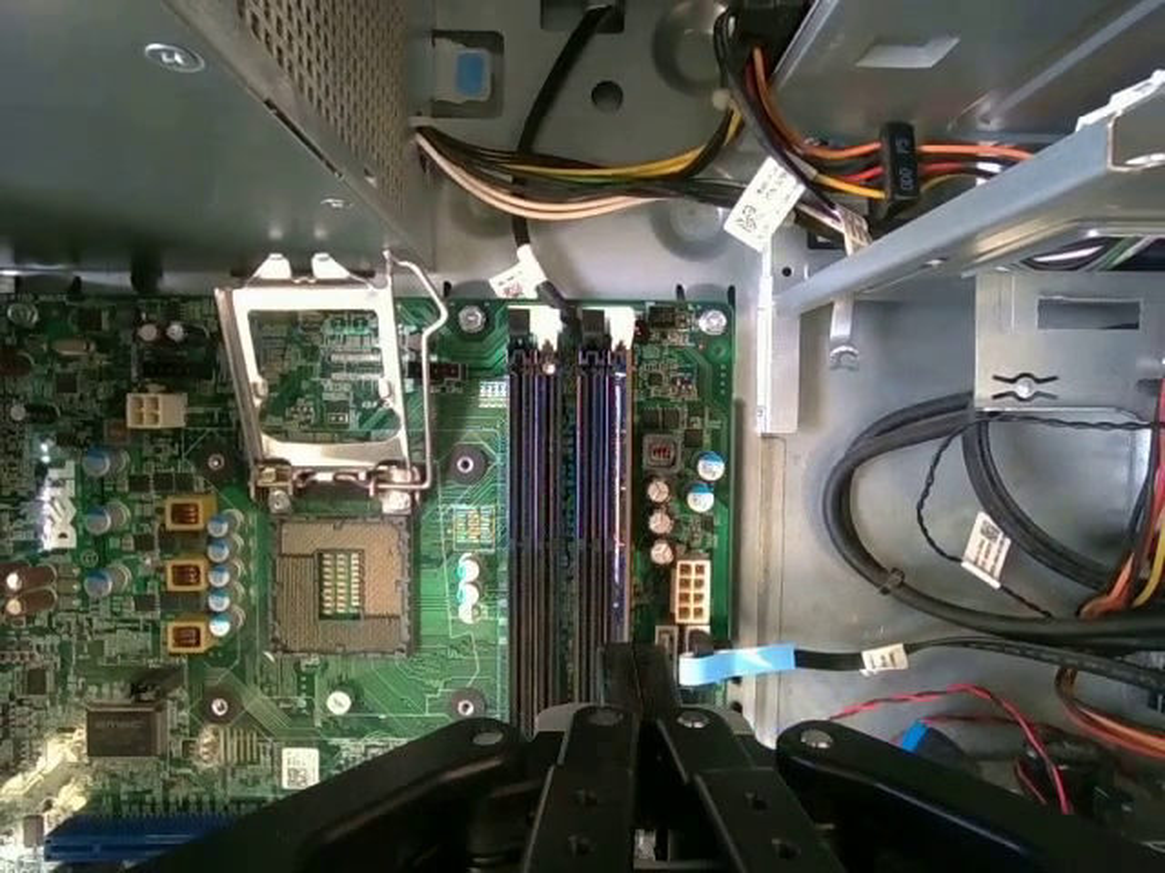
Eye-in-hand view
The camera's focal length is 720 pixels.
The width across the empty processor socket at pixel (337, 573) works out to 0.040m.
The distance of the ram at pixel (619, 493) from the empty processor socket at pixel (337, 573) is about 0.089m.
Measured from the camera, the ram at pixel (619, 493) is 0.203m away.
